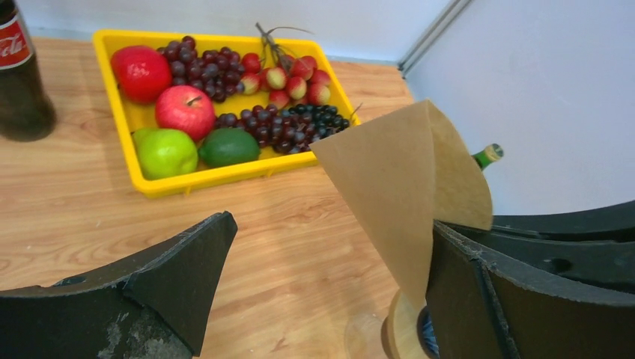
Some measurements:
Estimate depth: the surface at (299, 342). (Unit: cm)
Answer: 42.4 centimeters.
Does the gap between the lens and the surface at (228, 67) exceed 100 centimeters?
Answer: Nope.
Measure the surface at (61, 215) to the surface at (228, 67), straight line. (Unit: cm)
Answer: 30.9 centimeters.
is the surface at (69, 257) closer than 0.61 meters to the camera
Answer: Yep.
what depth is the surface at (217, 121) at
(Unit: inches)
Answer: 19.4 inches.
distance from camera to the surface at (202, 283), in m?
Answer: 0.118 meters.
